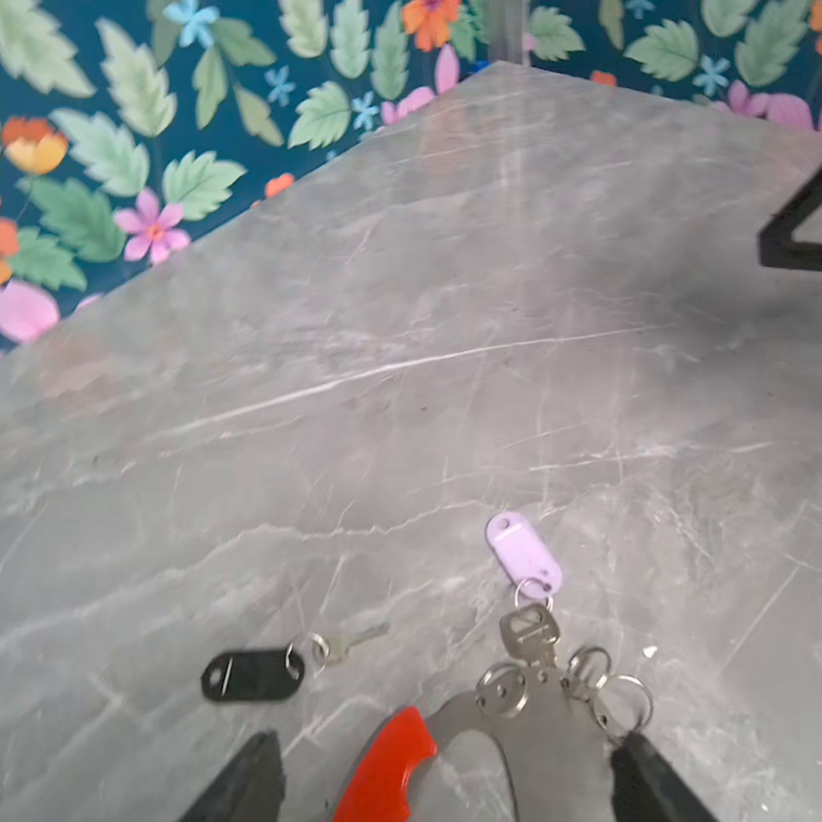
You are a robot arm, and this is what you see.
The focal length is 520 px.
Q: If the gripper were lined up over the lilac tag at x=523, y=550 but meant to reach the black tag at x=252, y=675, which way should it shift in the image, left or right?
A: left
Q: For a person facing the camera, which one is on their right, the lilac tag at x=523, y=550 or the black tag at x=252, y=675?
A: the black tag
